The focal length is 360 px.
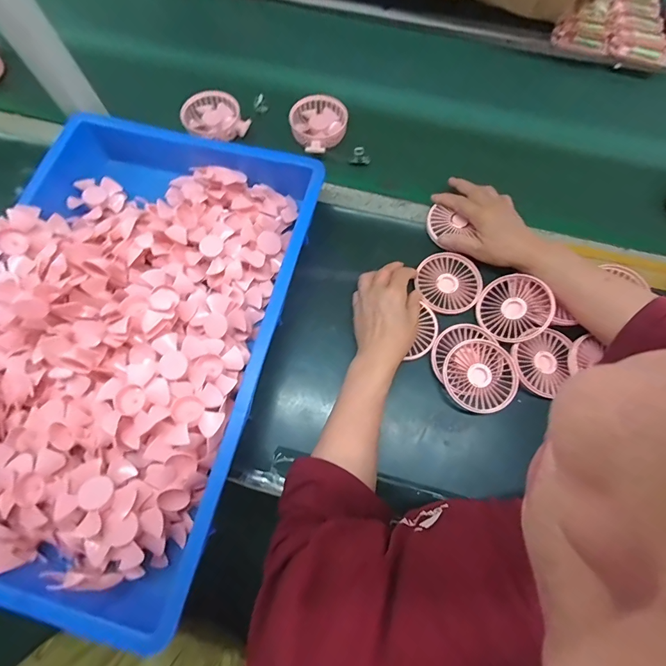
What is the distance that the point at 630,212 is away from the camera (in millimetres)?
590

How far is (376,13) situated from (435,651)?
0.946m

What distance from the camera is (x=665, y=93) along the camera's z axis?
2.123 feet

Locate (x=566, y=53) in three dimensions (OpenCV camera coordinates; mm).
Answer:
(417, -499, 651)

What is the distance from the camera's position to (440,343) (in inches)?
18.53

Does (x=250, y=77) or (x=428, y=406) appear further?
(x=250, y=77)

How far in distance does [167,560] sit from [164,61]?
812 mm

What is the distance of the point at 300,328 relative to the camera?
48.9 cm

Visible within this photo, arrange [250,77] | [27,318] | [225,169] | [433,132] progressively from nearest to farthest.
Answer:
[27,318] → [225,169] → [433,132] → [250,77]

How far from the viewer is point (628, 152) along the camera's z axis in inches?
22.75

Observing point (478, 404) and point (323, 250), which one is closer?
point (478, 404)

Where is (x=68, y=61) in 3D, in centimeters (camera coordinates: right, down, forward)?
(-34.0, -34.9, 46.9)

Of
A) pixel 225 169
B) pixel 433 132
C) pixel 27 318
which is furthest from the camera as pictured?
pixel 433 132

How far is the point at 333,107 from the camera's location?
592 millimetres

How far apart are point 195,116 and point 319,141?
0.712ft

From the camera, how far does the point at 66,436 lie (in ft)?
1.267

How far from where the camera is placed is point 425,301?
0.486 metres

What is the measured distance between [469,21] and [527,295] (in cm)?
57.6

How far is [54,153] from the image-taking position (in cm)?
50.1

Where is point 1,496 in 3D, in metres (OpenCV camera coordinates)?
(-0.336, 0.166, 0.370)

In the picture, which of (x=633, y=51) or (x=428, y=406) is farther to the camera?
(x=633, y=51)

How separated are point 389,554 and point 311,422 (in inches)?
9.26

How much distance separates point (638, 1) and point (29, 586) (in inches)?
49.92
